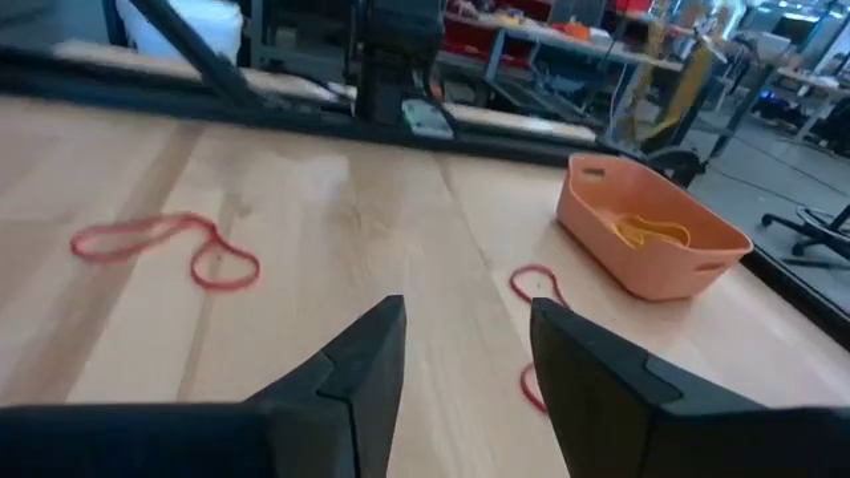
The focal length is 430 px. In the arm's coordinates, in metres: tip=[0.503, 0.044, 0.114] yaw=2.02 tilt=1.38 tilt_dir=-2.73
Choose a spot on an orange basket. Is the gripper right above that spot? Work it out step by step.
Orange basket: pixel (662, 243)
Spot straight below the gripper: below the picture
Gap right in the picture ≈ 0.175 m
Gap up in the picture ≈ 0.184 m
Picture right, in the arm's axes = (cos(yaw), sin(yaw)) = (cos(2.02), sin(2.02)) = (-0.434, 0.901)
Picture up, in the arm's axes = (-sin(yaw), cos(yaw)) = (-0.901, -0.434)
Move = gap right * picture right + gap up * picture up = 0.175 * (-0.434, 0.901) + 0.184 * (-0.901, -0.434) = (-0.242, 0.078) m
New position = tip + move = (0.503, 0.044) + (-0.242, 0.078) = (0.261, 0.122) m
Length of the move = sqrt((-0.242)^2 + 0.078^2) = 0.254 m
Lined up (within 0.02 m)? 0.254 >= 0.02, so no
